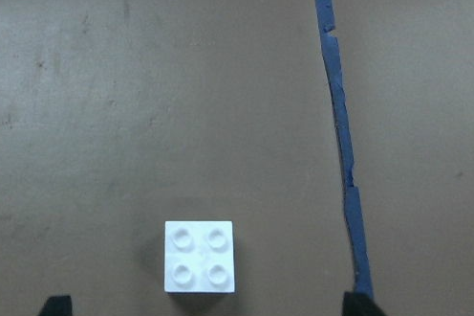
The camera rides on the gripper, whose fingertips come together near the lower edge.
Query: Question for the scene: gripper goes 11 cm ahead in its facing direction — is the block still beyond it?
Result: no
